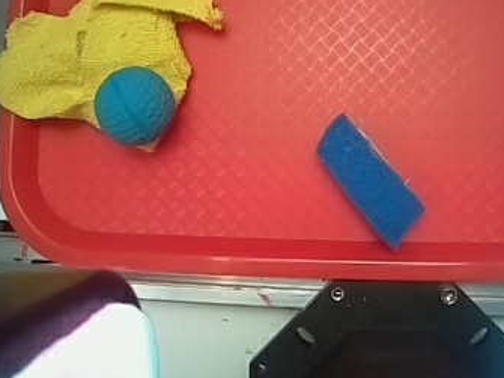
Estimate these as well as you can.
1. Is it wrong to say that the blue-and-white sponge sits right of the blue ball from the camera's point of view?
No.
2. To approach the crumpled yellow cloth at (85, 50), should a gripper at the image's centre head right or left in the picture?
Left.
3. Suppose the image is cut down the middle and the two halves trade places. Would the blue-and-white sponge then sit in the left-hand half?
Yes.
